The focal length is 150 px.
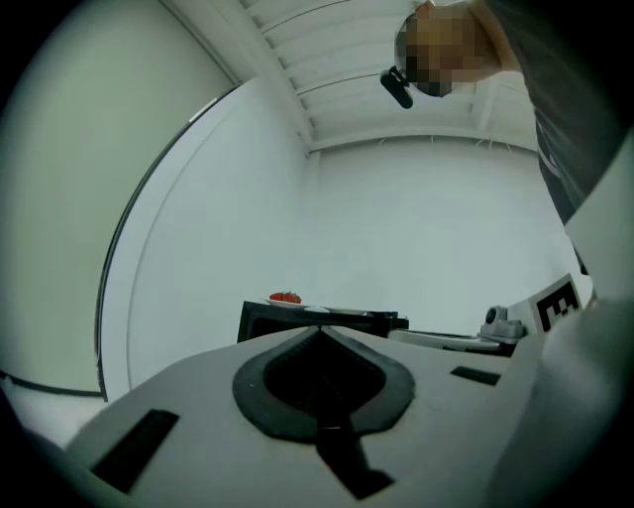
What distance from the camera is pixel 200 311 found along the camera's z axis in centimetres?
54.8

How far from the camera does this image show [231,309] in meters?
0.700

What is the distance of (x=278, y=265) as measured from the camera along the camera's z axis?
110.3cm

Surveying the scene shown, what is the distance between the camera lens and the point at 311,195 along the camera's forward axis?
1.398 m

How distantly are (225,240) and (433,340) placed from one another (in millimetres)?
849

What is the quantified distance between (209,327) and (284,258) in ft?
2.377

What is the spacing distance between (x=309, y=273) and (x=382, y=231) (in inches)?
26.37

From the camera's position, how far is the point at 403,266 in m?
0.977

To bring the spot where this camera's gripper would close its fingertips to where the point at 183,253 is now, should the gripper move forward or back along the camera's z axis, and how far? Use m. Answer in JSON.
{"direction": "forward", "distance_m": 0.392}

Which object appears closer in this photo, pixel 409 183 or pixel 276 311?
pixel 276 311

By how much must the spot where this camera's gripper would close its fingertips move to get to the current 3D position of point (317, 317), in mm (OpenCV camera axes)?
(-11, 87, 196)

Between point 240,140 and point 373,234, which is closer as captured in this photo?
point 240,140

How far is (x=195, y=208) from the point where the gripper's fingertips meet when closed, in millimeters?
758

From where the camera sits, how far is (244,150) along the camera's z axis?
0.782 metres

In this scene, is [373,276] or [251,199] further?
[373,276]

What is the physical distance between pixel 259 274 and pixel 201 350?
1.752ft

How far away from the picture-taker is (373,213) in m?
1.173

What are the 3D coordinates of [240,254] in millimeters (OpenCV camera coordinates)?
(-443, 8, 786)

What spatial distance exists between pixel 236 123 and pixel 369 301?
1.478 meters

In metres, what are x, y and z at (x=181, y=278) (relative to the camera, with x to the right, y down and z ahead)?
(-0.566, 0.105, 0.487)

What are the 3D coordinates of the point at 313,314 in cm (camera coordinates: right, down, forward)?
(-1.1, 13.2, 30.9)

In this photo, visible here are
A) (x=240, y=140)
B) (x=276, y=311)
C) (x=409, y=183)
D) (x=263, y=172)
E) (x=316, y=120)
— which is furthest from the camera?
(x=316, y=120)

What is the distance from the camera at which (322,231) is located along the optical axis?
4.214ft

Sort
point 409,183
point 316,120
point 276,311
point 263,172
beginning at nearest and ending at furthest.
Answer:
point 276,311, point 263,172, point 409,183, point 316,120

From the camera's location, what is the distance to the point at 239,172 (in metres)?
0.766

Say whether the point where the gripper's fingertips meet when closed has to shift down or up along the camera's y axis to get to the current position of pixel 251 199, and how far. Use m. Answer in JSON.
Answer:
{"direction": "up", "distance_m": 0.389}

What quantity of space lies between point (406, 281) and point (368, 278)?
0.895 feet
